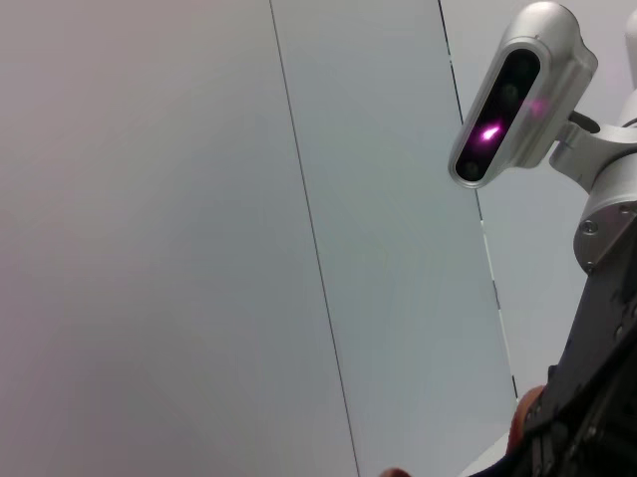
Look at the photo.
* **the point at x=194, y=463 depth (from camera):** 17.5 inches
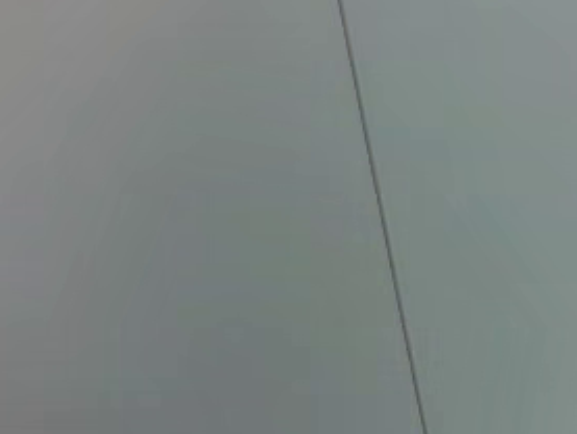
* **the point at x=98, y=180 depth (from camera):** 18.6 inches
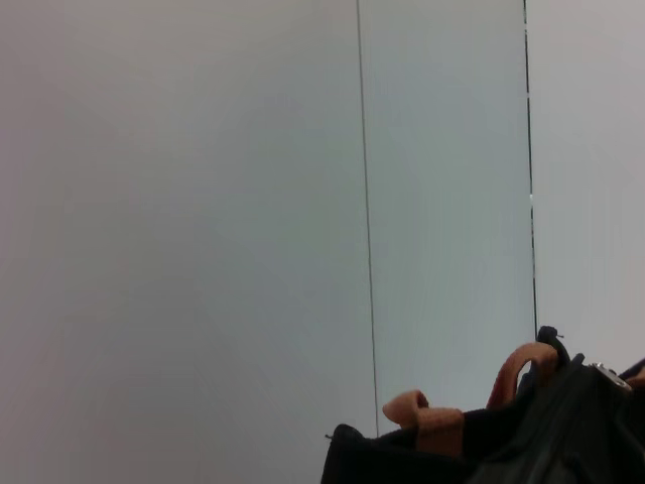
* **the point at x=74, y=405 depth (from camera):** 15.3 inches
